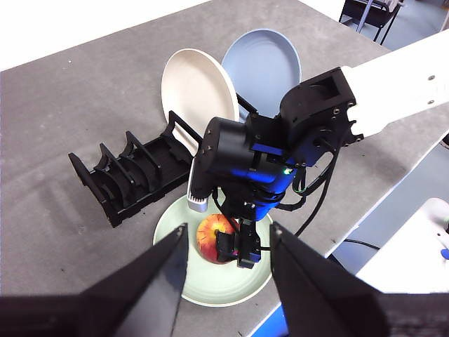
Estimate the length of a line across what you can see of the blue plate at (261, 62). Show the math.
Physical size ≈ 14.5 cm
Edge pixels: (240, 94), (289, 42)
Size in pixels = √((289 - 240)² + (94 - 42)²) = 71 px
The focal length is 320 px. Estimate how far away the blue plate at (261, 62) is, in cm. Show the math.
Distance from the camera = focal length · physical size / size in pixels = 320 · 14.5 / 71 = 65.4 cm
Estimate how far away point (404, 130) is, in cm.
72.7
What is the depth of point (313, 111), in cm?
28.5
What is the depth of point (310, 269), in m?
0.091
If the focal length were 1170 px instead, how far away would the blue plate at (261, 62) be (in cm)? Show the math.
Distance from the camera = focal length · physical size / size in pixels = 1170 · 14.5 / 71 = 238.9 cm
